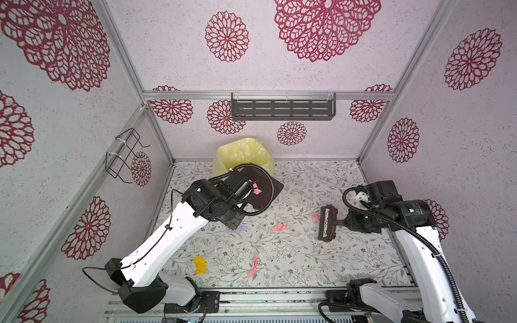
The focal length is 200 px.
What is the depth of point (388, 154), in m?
1.033
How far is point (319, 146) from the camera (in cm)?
122.0
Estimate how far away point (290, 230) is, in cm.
94.8
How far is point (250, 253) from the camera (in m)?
0.881
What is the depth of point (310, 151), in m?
1.245
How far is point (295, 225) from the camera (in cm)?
96.5
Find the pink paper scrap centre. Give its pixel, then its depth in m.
(281, 226), 0.946 m
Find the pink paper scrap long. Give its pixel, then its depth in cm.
(251, 273), 81.4 cm
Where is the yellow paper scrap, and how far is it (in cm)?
(201, 264), 83.4 cm
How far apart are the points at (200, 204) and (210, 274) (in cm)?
53.8
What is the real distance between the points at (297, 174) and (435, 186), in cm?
60.5
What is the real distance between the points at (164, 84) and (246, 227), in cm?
76.0
